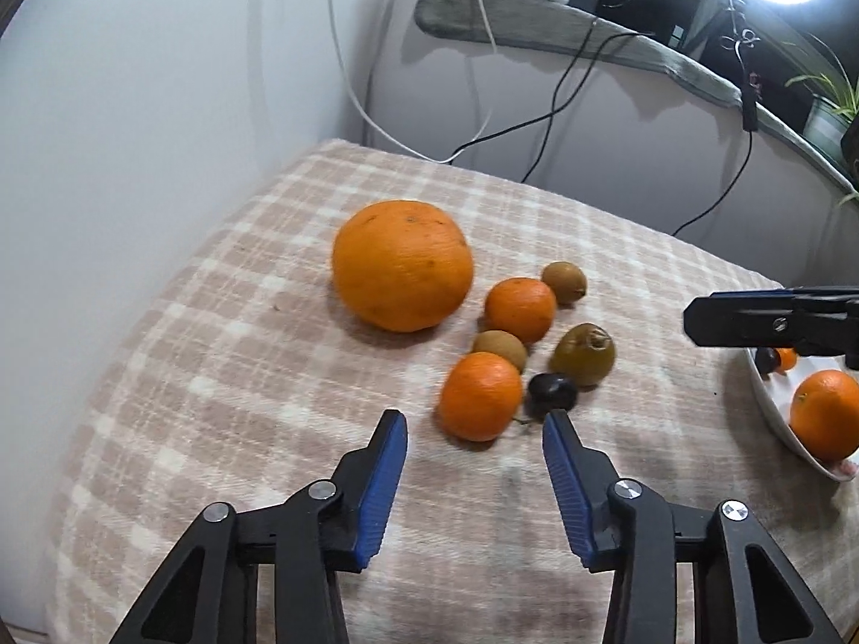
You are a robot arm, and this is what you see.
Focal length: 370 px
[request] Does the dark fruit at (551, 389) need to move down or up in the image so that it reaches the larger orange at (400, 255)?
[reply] up
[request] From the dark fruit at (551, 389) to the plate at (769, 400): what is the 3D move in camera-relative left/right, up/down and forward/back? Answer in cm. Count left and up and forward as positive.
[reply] -14.8, -1.7, 0.7
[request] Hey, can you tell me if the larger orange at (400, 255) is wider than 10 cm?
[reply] Nope
